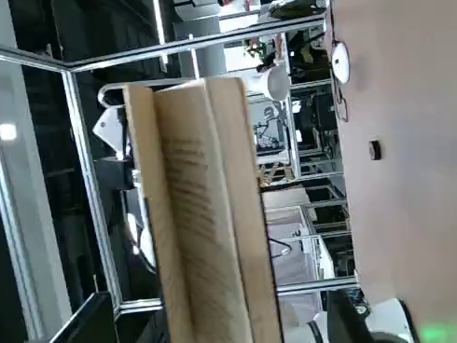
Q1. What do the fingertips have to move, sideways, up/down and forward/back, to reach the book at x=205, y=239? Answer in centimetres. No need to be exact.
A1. Left: 1cm / up: 1cm / forward: 3cm.

